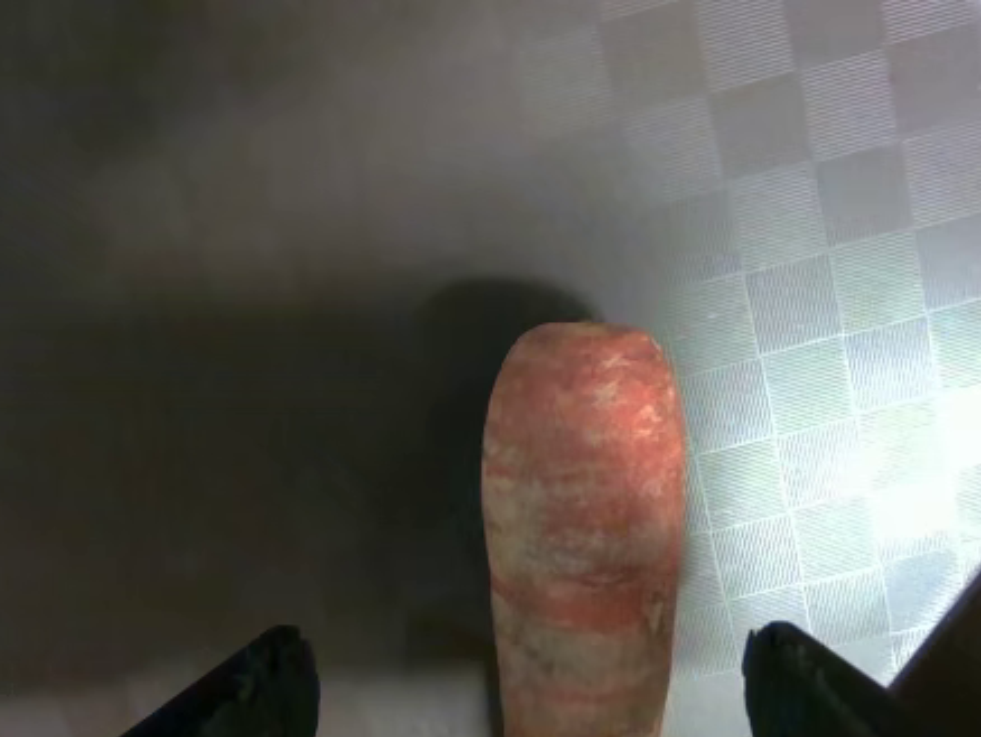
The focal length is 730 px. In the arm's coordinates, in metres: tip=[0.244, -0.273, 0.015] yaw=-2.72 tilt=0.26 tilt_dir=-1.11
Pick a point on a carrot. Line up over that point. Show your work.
Carrot: at (583, 538)
Going straight down, the gripper lands at: (517, 661)
Offset right in the picture ≈ 0.008 m
Offset up in the picture ≈ 0.020 m
Picture right, in the arm's axes = (cos(yaw), sin(yaw)) = (cos(-2.72), sin(-2.72)) = (-0.912, -0.409)
Picture up, in the arm's axes = (-sin(yaw), cos(yaw)) = (0.409, -0.912)
Move = offset right * picture right + offset up * picture up = 0.008 * (-0.912, -0.409) + 0.020 * (0.409, -0.912) = (0.001, -0.022) m
Target = tip + move = (0.244, -0.273) + (0.001, -0.022) = (0.245, -0.295) m
Length of the move = sqrt(0.001^2 + (-0.022)^2) = 0.022 m
Already lined up (within 0.02 m)? 0.022 >= 0.02, so no
